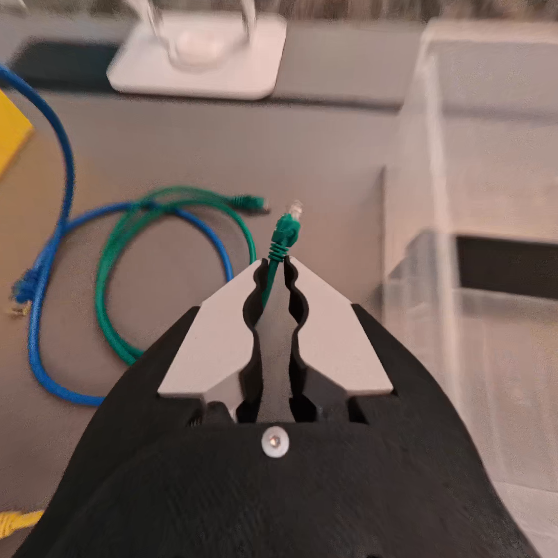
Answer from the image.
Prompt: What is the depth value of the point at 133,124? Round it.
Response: Approximately 11 inches

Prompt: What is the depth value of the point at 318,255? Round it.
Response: Approximately 9 inches

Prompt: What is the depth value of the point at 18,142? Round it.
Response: Approximately 11 inches

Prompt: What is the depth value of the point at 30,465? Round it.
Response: Approximately 7 inches

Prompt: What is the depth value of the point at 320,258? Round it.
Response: Approximately 9 inches

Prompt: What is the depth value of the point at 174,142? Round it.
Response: Approximately 11 inches

